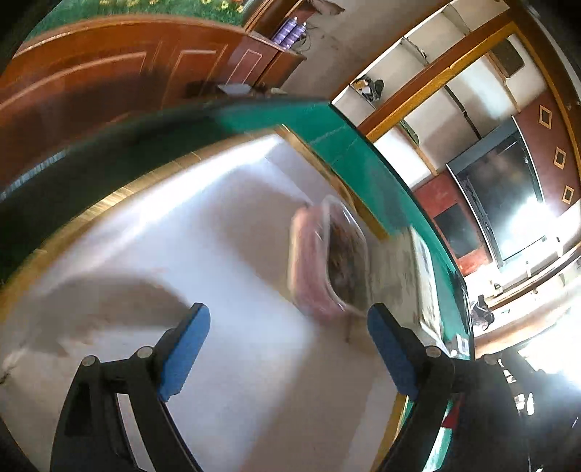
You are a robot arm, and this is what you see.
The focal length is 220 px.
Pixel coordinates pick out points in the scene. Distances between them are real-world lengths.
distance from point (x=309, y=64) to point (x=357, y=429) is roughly 181.4 centimetres
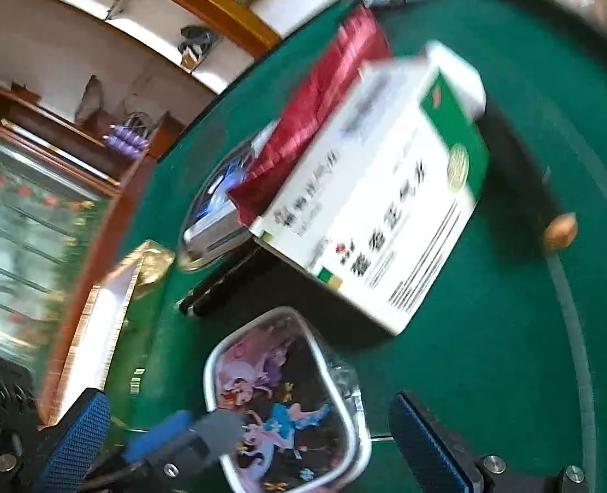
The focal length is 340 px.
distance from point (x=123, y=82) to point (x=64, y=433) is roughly 202.9 centimetres
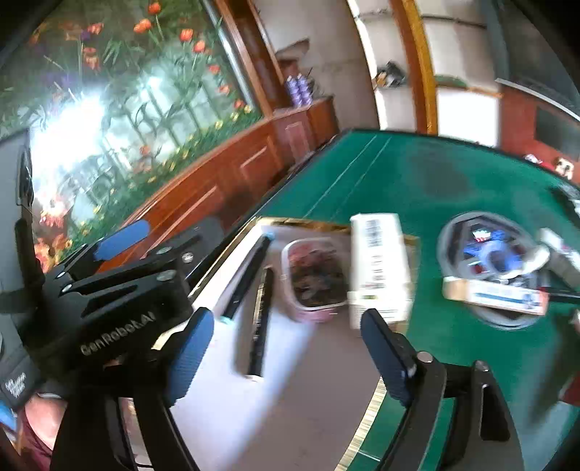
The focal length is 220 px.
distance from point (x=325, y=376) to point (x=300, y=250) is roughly 14.4 centimetres
